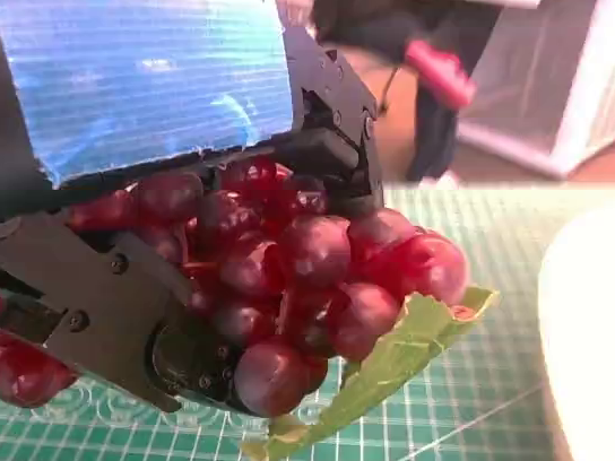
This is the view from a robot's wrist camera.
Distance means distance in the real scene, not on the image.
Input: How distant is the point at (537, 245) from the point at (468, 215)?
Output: 2.3 inches
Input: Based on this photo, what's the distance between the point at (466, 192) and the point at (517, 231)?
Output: 2.5 inches
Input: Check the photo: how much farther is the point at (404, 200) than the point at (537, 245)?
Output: 2.3 inches
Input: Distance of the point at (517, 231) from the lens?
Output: 13.6 inches
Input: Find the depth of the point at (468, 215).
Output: 14.4 inches
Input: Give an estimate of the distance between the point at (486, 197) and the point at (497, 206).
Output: 0.6 inches
